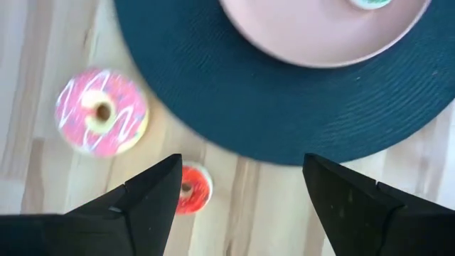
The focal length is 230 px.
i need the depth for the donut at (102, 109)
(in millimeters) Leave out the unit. 217
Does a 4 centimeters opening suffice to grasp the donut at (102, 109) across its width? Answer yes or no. No.
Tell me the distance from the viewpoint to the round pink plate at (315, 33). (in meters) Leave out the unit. 0.220
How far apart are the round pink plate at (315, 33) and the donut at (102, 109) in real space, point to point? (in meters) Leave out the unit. 0.215
